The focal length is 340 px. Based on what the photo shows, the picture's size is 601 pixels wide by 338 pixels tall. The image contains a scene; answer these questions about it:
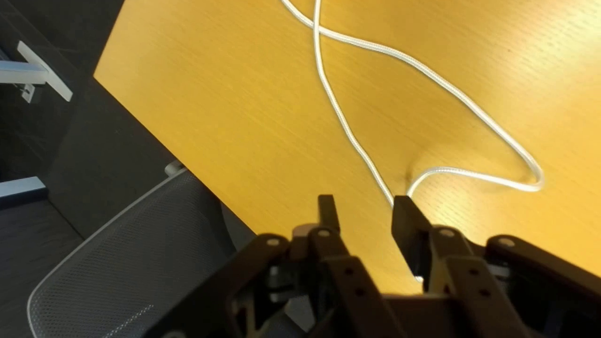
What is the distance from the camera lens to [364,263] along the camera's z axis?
40.9cm

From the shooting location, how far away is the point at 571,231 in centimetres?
32.5

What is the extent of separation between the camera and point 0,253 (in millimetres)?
1807

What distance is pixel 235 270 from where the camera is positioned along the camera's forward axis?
4.10 inches

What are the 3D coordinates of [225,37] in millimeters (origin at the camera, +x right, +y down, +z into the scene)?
(-92, -160, 412)

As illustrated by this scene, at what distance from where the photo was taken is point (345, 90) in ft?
1.222

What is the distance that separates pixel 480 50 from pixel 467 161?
0.104m

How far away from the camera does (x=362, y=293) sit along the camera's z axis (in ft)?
0.290

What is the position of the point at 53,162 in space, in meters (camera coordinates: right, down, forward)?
(-1.498, -0.048, 2.081)

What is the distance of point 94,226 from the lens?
6.773ft

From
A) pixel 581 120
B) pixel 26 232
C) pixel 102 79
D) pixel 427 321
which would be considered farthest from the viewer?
pixel 26 232

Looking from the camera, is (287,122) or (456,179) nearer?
(456,179)

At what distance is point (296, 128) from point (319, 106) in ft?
0.127

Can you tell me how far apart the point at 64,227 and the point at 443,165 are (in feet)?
7.846

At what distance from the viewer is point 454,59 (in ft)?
1.077

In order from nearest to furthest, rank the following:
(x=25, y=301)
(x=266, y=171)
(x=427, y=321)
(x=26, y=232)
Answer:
(x=427, y=321) < (x=266, y=171) < (x=25, y=301) < (x=26, y=232)

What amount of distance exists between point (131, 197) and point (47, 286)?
1686mm

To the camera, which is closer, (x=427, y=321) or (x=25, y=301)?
(x=427, y=321)

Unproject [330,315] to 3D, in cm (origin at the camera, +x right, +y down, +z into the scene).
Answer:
(0.7, 3.7, 8.8)

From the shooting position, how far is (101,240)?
0.389 metres

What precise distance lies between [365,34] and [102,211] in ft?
6.878

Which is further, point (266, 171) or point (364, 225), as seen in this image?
point (266, 171)

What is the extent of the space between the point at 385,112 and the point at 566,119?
15.8cm
